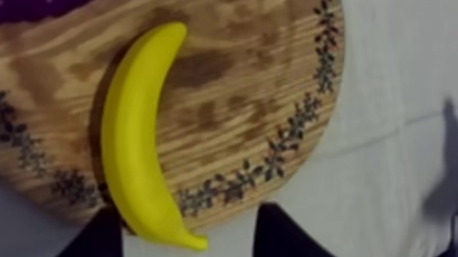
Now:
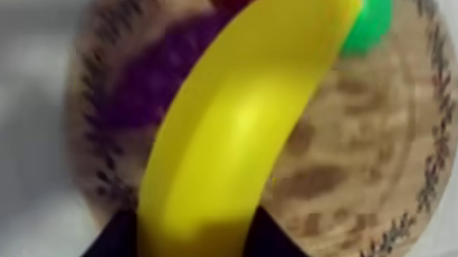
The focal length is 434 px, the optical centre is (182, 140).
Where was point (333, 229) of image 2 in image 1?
[231, 119]
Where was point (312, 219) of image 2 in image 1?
[205, 110]
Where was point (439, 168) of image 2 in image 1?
[331, 48]
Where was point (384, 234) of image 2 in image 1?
[290, 119]
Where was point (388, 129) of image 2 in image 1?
[266, 11]
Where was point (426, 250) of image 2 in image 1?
[341, 139]
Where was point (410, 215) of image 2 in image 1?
[313, 96]
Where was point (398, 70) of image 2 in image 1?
out of view
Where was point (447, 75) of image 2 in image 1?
out of view
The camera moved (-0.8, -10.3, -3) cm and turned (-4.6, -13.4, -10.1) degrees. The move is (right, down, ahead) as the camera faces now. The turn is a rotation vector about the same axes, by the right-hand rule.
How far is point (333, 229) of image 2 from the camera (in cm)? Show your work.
Match in image 1: (231, 119)
Lens distortion: too large to triangulate
Depth by eye ≈ 34.1 cm
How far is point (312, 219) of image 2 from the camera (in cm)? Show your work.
Match in image 1: (205, 110)
Lens distortion: too large to triangulate
Depth by eye ≈ 33.9 cm
